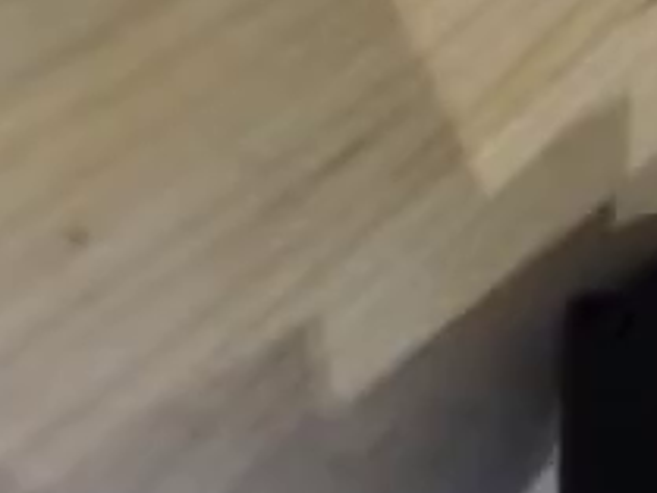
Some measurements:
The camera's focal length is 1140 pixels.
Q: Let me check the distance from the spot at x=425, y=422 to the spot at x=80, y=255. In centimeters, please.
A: ~6.1 cm.
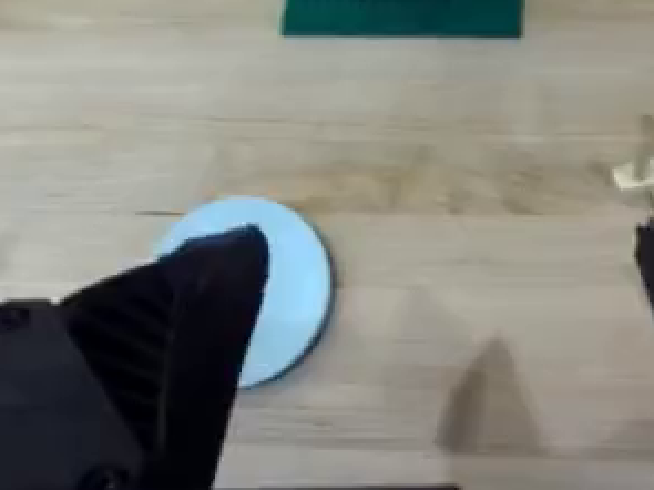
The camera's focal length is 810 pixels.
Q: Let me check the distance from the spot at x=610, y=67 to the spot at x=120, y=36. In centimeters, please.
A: ~33.1 cm.
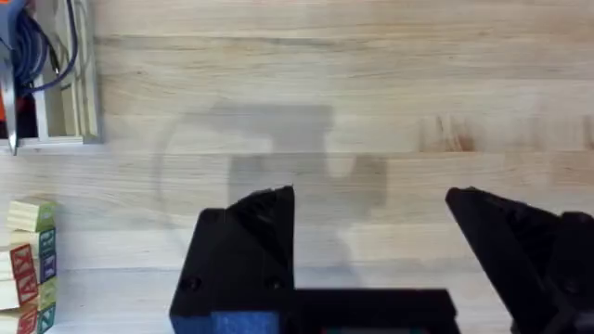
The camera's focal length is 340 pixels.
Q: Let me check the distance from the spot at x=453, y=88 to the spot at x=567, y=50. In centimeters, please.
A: ~15.6 cm.
